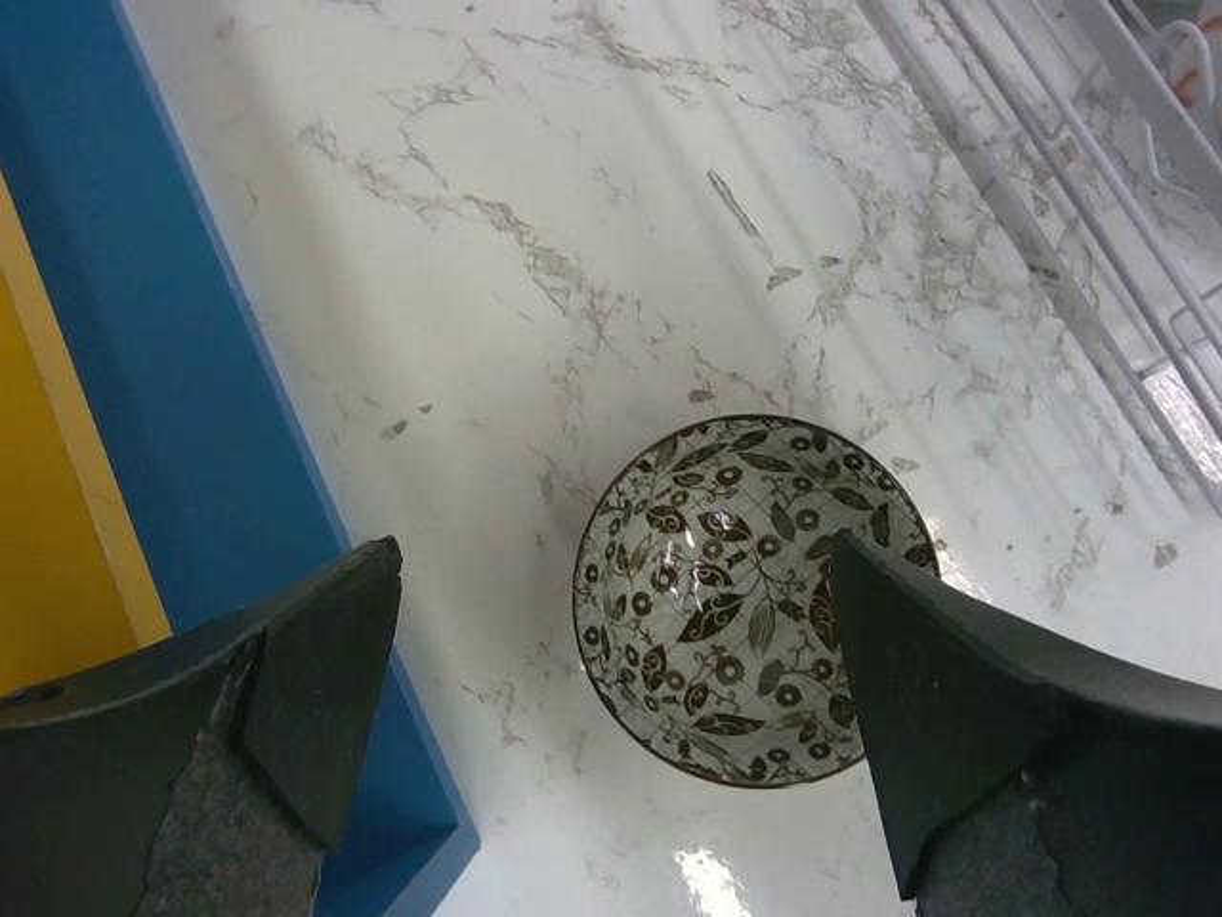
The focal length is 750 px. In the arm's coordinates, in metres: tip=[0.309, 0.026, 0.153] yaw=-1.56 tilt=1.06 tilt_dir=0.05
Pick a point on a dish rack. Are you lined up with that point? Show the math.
Dish rack: pixel (1062, 119)
Where the gripper would land if lowered vertically: (644, 574)
Error right in the image ≈ 0.181 m
Error up in the image ≈ 0.192 m
Image right, in the arm's axes = (cos(yaw), sin(yaw)) = (cos(-1.56), sin(-1.56)) = (0.011, -1.000)
Image up, in the arm's axes = (-sin(yaw), cos(yaw)) = (1.000, 0.011)
Move = error right * image right + error up * image up = 0.181 * (0.011, -1.000) + 0.192 * (1.000, 0.011) = (0.194, -0.179) m
Target = tip + move = (0.309, 0.026) + (0.194, -0.179) = (0.503, -0.153) m
Distance to move = sqrt(0.194^2 + (-0.179)^2) = 0.264 m
Lined up (within 0.02 m)? 0.264 >= 0.02, so no
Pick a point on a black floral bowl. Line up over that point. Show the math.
Black floral bowl: pixel (701, 600)
Where the gripper would land if lowered vertically: (644, 574)
Error right in the image ≈ 0.021 m
Error up in the image ≈ -0.009 m
Image right, in the arm's axes = (cos(yaw), sin(yaw)) = (cos(-1.56), sin(-1.56)) = (0.011, -1.000)
Image up, in the arm's axes = (-sin(yaw), cos(yaw)) = (1.000, 0.011)
Move = error right * image right + error up * image up = 0.021 * (0.011, -1.000) + (-0.009) * (1.000, 0.011) = (-0.009, -0.021) m
Target = tip + move = (0.309, 0.026) + (-0.009, -0.021) = (0.300, 0.005) m
Distance to move = sqrt((-0.009)^2 + (-0.021)^2) = 0.023 m
Already lined up (within 0.02 m)? 0.023 >= 0.02, so no
